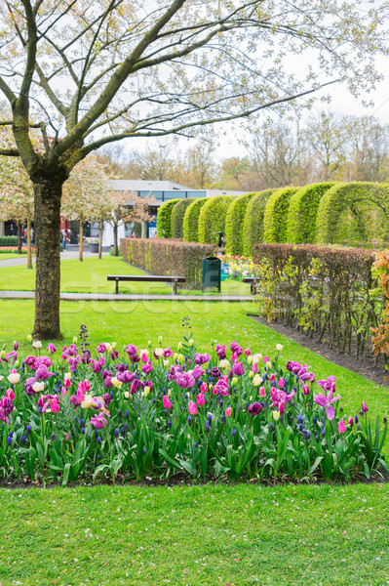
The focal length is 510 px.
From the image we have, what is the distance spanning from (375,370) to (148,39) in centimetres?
518

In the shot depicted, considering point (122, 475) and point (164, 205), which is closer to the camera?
point (122, 475)

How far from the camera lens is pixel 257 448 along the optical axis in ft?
10.7

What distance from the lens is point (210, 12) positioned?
7.21 meters

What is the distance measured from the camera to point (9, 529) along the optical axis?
2.68 m

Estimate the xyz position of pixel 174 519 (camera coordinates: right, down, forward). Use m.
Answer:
(-0.11, 1.25, 2.79)

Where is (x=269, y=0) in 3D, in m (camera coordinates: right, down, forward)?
(1.00, -3.90, 6.75)

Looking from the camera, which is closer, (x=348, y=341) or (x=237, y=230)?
(x=348, y=341)

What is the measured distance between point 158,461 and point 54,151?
4773 mm

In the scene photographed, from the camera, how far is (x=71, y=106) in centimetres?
738

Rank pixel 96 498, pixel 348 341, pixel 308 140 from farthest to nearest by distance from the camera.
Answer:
pixel 308 140, pixel 348 341, pixel 96 498

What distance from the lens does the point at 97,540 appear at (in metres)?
2.59

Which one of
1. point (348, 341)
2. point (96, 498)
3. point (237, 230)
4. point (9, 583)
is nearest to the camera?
point (9, 583)

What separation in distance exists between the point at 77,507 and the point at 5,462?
0.70 m

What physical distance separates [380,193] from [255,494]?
37.7 ft

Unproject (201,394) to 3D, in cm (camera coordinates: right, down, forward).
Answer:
(4, 65, 324)

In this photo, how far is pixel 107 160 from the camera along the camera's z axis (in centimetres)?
5128

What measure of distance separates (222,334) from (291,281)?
5.19 feet

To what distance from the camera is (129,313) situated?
9.98 metres

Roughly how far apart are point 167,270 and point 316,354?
35.4 feet

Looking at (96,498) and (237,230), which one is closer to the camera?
(96,498)

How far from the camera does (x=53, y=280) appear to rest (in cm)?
704

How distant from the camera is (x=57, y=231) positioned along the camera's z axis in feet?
23.1
